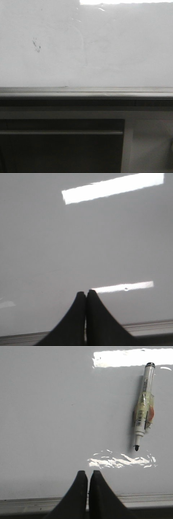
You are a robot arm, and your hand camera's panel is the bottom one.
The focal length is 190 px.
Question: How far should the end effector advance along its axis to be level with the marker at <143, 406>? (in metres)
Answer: The along-axis distance from the fingertips to the marker at <143, 406> works out to 0.168 m.

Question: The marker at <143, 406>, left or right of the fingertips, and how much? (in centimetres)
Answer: Lining my fingers up with the marker at <143, 406> takes a sideways move of 8.1 cm right.

